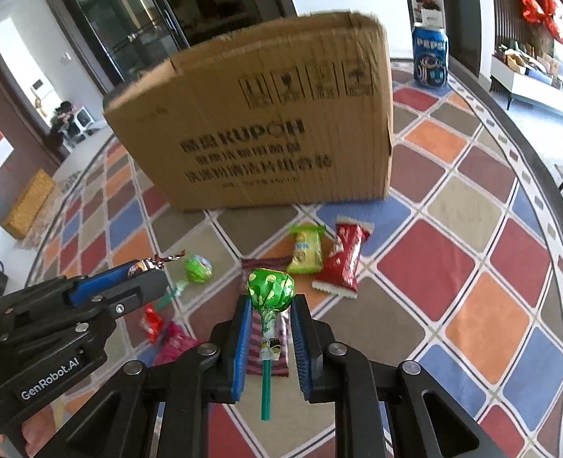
closer to viewer the yellow-green packet located at (x=304, y=249) vs the green-wrapped lollipop located at (x=270, y=286) ... the green-wrapped lollipop
Euclidean pixel (x=363, y=345)–the green-wrapped lollipop located at (x=270, y=286) ... 92 mm
the chequered multicolour tablecloth located at (x=448, y=263) camera range ... 167 mm
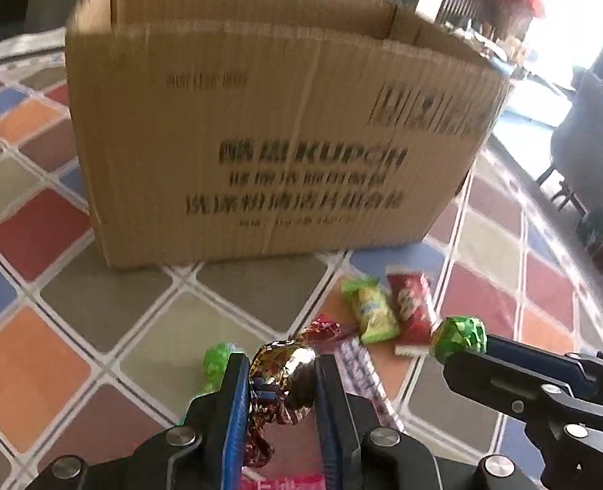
closer to viewer the gold foil-wrapped candy located at (x=286, y=374) vs the open brown cardboard box located at (x=286, y=145) ... the gold foil-wrapped candy
Euclidean pixel (x=271, y=300)–the open brown cardboard box located at (x=286, y=145) ... 100 mm
pixel (x=21, y=391) camera range ... 156 mm
